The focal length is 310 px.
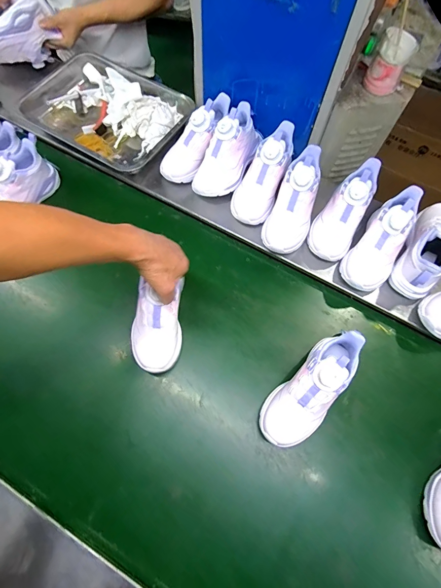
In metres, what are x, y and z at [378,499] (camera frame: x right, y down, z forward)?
(0.257, 0.333, 0.508)

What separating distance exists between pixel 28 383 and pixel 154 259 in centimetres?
36.6

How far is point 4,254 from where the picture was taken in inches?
10.74

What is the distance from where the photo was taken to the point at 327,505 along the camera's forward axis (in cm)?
50.2

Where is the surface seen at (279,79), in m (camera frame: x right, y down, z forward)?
(0.113, -0.412, 0.600)

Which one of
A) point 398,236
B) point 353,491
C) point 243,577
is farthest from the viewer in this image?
point 398,236

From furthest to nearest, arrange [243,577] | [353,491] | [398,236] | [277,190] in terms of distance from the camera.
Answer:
[277,190], [398,236], [353,491], [243,577]

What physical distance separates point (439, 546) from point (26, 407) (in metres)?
0.692

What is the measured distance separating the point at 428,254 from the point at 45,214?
0.640 meters

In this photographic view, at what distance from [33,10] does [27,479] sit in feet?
3.194

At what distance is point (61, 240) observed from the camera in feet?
1.021

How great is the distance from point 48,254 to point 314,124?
1.862 ft

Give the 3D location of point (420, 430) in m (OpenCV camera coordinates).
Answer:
(0.354, 0.241, 0.553)

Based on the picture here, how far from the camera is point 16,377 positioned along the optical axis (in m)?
0.572

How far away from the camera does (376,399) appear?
57.0 centimetres

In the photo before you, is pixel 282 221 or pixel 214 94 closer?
pixel 282 221

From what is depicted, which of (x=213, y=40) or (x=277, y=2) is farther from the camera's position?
(x=213, y=40)

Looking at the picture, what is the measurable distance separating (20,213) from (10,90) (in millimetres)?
804

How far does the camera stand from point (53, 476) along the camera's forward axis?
50.3 cm

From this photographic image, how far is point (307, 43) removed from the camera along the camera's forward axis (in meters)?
0.521

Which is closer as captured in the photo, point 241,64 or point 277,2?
point 277,2

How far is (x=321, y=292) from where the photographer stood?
0.642 metres

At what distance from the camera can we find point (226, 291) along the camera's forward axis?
2.084 ft
